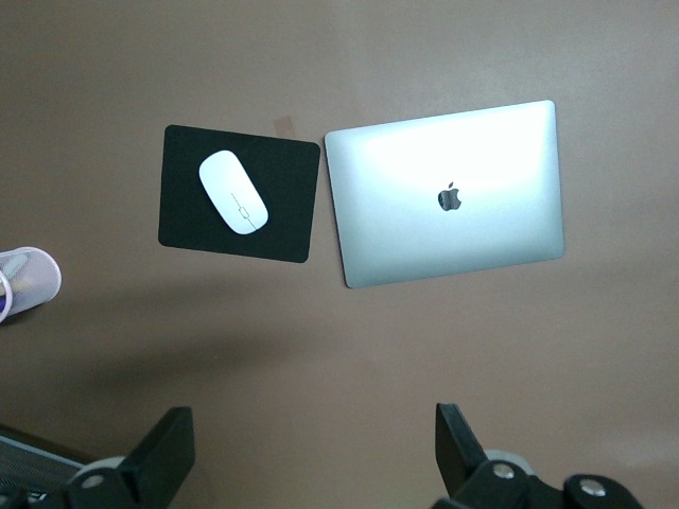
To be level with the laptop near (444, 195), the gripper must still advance 15.5 in.
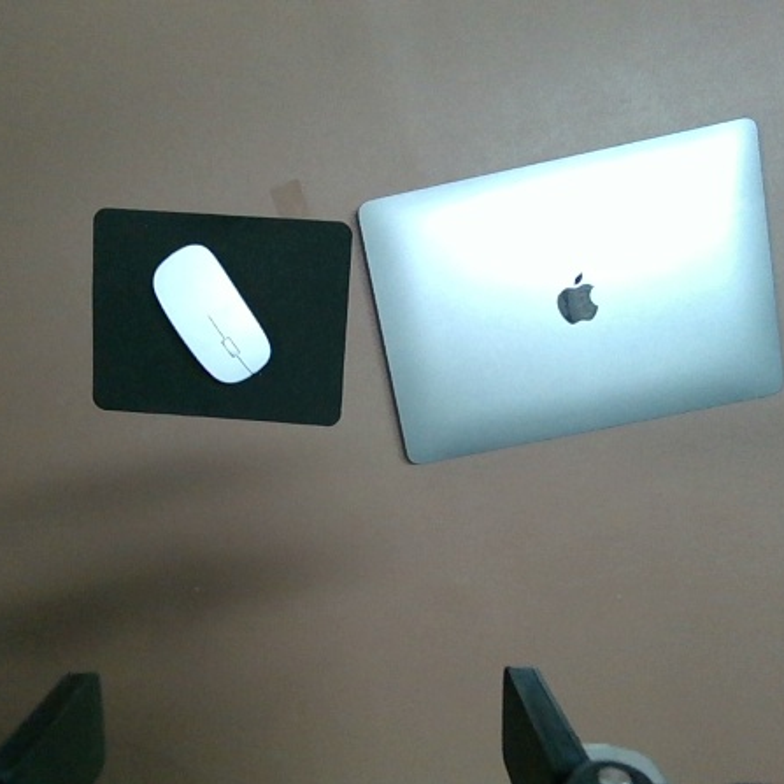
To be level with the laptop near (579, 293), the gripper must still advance 14.8 in.
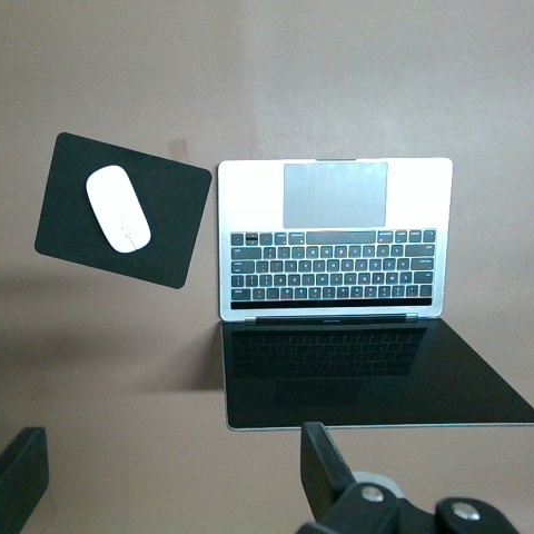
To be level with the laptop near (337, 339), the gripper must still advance 14.8 in.
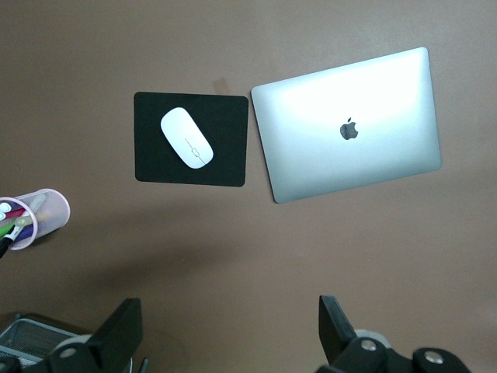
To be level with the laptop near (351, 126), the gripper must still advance 14.7 in.
